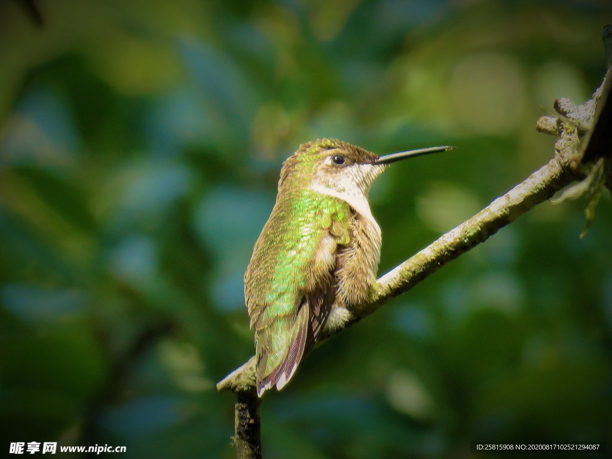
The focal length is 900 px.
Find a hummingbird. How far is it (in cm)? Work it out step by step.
Pixel: (314, 253)
Opposite edges: (260, 396), (354, 146)
Size in the image = √((354 − 260)² + (396 − 146)²) = 267 px
True size ≈ 5.8 cm
Depth = focal length × true size ÷ size in the image = 900 × 5.8 ÷ 267 = 19.6 cm
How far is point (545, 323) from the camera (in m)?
0.235
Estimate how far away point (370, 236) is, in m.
0.200
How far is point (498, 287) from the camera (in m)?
0.242
